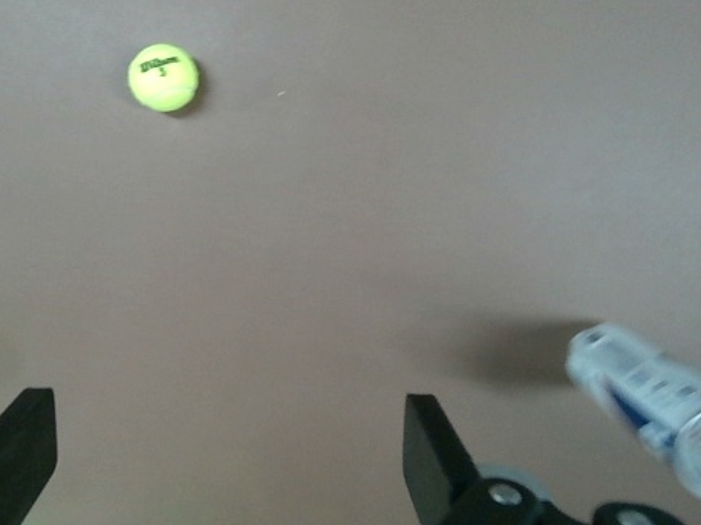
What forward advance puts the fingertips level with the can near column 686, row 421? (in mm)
276 mm
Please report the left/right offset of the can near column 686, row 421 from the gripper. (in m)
0.330 m right
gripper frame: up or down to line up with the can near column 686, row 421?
down
